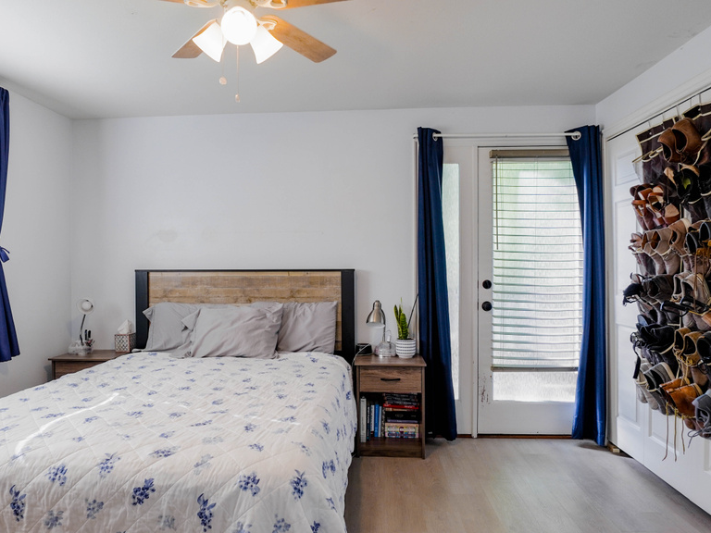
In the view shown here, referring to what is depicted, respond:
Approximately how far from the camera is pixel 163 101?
314 centimetres

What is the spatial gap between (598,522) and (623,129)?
7.65 ft

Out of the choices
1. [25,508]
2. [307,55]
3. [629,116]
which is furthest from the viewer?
[629,116]

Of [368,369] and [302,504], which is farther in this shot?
[368,369]

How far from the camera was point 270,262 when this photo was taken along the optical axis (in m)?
3.44

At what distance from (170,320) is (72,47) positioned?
1813 millimetres

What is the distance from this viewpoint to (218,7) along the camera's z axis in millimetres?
1989

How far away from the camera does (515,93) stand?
3.19 metres

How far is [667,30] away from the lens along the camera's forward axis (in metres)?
2.38

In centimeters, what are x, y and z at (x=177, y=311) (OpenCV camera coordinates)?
(-132, 33, 325)

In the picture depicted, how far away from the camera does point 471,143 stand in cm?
342

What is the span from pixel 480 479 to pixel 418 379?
26.1 inches

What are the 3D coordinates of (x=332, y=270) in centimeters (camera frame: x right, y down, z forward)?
(-18, 3, 339)

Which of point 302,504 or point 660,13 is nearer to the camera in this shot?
point 302,504

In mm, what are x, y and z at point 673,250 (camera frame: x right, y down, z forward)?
(1603, -82, 2412)

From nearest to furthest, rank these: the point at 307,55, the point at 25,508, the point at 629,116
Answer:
the point at 25,508, the point at 307,55, the point at 629,116

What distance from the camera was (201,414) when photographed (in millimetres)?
1885

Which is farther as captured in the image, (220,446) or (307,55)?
(307,55)

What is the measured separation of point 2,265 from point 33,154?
33.8 inches

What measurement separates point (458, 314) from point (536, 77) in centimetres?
166

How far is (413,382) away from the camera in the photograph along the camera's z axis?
9.76ft

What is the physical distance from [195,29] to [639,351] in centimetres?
302

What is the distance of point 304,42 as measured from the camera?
185 cm
